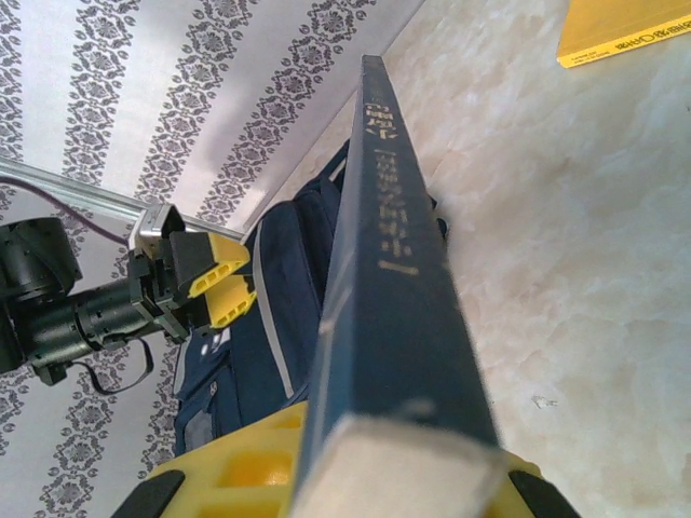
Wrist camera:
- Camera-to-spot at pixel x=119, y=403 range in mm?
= 764
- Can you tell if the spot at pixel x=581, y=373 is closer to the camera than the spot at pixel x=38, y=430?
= Yes.
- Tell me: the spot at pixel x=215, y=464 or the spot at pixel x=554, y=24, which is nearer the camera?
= spot at pixel x=215, y=464
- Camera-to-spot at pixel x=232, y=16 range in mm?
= 580
